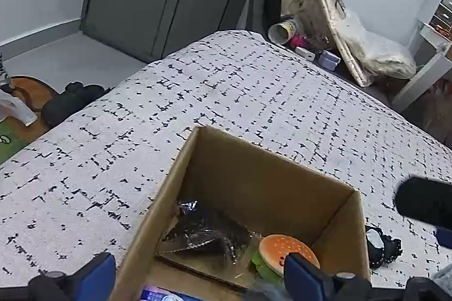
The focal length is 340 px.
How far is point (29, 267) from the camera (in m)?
0.231
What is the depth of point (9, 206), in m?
0.257
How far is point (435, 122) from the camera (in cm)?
89.8
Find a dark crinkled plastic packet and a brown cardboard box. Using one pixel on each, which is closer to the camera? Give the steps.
Dark crinkled plastic packet: pixel (203, 227), depth ~ 26.1 cm
Brown cardboard box: pixel (264, 190), depth ~ 29.0 cm
Comparison: 26.1 < 29.0
Answer: dark crinkled plastic packet
